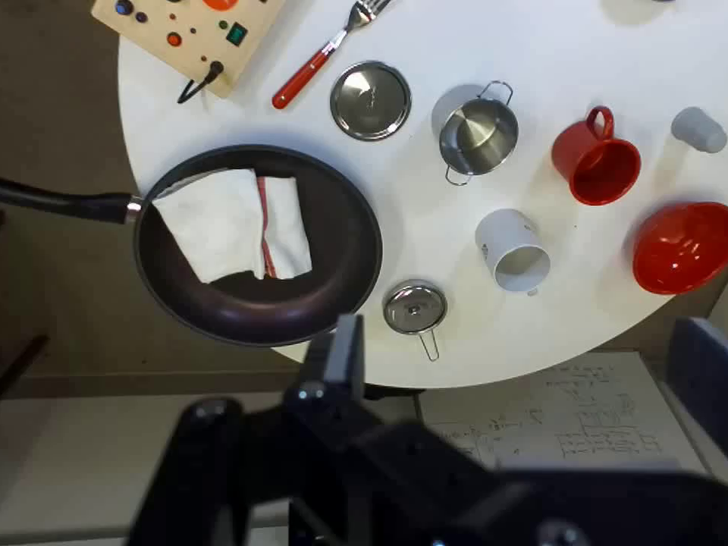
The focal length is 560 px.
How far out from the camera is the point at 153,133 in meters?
0.687

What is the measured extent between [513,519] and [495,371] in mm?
940

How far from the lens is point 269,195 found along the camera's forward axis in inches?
27.89

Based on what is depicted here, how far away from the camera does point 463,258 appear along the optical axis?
0.824 meters

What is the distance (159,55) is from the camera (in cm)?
61.1

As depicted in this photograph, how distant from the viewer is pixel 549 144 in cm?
72.6

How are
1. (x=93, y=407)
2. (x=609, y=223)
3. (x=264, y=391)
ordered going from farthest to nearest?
(x=264, y=391)
(x=93, y=407)
(x=609, y=223)

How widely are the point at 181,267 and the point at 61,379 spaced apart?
130.5cm

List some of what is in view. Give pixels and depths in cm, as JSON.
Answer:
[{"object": "black pan", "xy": [348, 197], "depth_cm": 72.8}, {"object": "small lidded pan", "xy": [415, 308], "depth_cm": 86.5}, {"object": "pot", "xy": [481, 136], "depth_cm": 65.4}, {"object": "lid", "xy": [370, 101], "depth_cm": 67.7}]

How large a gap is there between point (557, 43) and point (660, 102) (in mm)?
173

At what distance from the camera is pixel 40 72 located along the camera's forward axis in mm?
1313

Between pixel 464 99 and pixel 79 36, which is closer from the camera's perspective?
pixel 464 99

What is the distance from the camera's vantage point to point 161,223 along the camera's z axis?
71.4cm

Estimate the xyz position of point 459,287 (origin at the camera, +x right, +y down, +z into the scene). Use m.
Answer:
(0.148, 0.023, 0.856)

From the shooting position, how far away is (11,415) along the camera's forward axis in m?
1.712

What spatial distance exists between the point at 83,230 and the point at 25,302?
1.041ft

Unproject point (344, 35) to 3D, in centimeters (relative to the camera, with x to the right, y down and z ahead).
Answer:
(-2.1, -26.9, 63.3)

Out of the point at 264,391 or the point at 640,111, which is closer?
the point at 640,111
